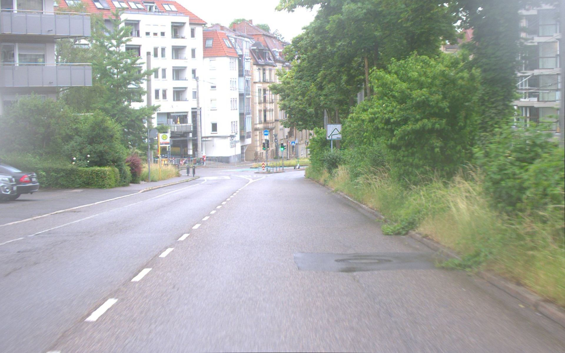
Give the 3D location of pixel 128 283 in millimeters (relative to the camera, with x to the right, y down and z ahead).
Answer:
(-1824, 1310, 12059)

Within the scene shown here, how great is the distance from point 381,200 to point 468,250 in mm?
13402

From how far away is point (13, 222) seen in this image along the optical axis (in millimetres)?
25076

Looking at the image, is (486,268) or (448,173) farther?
(448,173)

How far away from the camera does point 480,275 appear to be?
499 inches

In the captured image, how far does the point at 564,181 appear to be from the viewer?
36.7 ft

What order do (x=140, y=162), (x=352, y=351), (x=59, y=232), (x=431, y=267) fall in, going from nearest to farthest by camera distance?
(x=352, y=351) → (x=431, y=267) → (x=59, y=232) → (x=140, y=162)

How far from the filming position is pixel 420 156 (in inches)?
909

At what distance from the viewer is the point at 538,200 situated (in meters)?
12.1

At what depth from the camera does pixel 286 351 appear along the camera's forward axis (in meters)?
7.84

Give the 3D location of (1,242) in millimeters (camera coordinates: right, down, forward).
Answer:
(-5281, 1304, 19059)

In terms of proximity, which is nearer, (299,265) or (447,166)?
(299,265)

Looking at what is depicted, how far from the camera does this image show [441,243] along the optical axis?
647 inches

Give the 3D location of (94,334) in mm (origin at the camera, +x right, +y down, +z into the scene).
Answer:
(-1585, 1367, 8572)

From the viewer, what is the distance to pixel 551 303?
9804 mm

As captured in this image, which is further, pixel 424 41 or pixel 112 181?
pixel 112 181

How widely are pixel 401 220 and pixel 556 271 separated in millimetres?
11730

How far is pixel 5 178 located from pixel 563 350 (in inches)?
1153

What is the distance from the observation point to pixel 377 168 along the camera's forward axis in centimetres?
3078

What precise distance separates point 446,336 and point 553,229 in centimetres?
309

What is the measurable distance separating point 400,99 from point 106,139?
3110 centimetres

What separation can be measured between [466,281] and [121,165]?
41226 mm

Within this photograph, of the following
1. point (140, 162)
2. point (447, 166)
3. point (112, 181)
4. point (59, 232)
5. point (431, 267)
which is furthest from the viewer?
point (140, 162)
